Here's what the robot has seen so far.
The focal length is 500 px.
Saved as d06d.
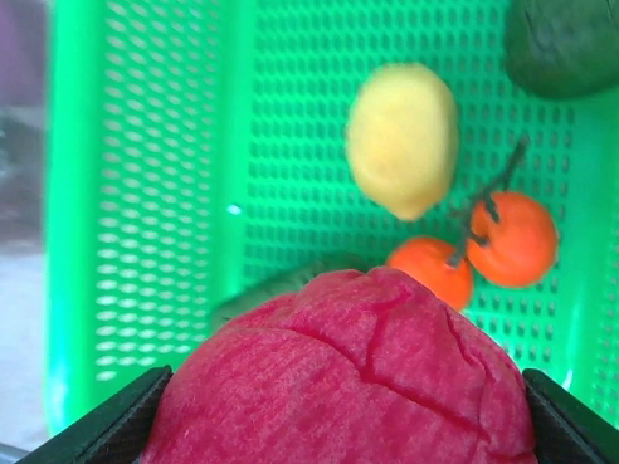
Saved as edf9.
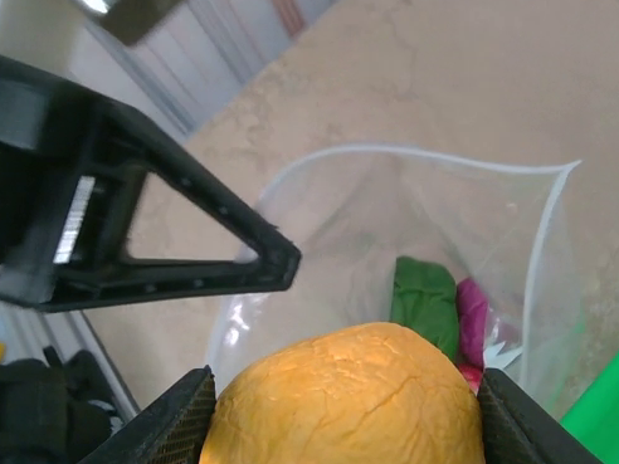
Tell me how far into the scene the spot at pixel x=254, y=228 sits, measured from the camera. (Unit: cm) approx. 16 centimeters
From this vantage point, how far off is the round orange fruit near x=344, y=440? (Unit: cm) approx. 8 centimeters
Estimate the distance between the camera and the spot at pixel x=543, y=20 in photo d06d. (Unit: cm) approx. 18 centimeters
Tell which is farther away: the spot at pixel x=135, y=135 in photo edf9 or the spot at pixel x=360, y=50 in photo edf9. the spot at pixel x=360, y=50 in photo edf9
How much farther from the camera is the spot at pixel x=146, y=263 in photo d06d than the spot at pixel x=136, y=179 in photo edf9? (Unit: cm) 10 centimeters
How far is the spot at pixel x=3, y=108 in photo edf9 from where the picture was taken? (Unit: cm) approx. 12 centimeters
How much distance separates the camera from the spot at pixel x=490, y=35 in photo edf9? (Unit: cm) approx. 57 centimeters
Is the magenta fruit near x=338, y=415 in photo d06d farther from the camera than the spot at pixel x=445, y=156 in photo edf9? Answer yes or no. no
